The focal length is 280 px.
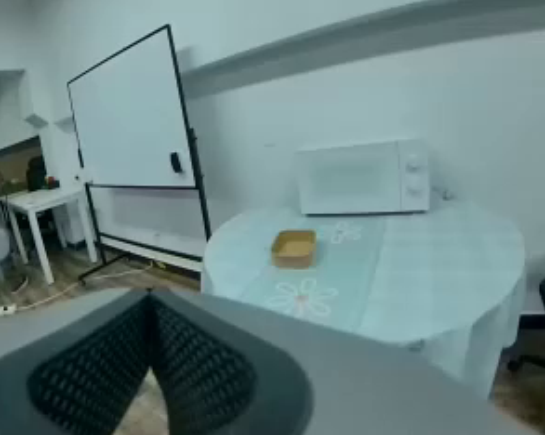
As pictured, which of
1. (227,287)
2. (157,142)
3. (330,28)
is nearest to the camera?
(227,287)

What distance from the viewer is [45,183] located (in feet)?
7.685

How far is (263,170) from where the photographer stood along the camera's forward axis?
1.592 meters

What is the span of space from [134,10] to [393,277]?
1.924 metres

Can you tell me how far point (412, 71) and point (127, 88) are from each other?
149.2 cm

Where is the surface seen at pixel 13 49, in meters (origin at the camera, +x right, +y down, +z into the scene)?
(-2.452, -1.638, 1.629)

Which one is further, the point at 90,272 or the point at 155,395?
the point at 90,272

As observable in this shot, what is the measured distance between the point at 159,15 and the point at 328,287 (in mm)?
1640

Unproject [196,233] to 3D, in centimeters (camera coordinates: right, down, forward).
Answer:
(-51.7, 12.0, 194.0)

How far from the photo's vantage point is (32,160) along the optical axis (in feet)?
8.042

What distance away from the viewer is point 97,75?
144.5 centimetres

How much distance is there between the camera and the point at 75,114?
1676mm

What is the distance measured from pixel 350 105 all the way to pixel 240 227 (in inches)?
30.14

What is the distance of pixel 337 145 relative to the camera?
3.324 feet

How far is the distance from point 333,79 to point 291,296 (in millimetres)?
1038

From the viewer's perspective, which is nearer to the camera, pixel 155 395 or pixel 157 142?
pixel 155 395

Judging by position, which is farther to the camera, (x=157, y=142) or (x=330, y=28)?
(x=157, y=142)

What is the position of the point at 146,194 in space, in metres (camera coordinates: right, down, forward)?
(-0.957, -0.159, 2.016)

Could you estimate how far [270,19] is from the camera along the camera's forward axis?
112.1 cm

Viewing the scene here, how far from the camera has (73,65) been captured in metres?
1.722

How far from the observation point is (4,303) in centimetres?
156.5

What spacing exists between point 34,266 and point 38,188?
909 millimetres

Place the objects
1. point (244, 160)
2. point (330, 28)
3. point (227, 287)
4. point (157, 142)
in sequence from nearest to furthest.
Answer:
point (227, 287) < point (330, 28) < point (157, 142) < point (244, 160)
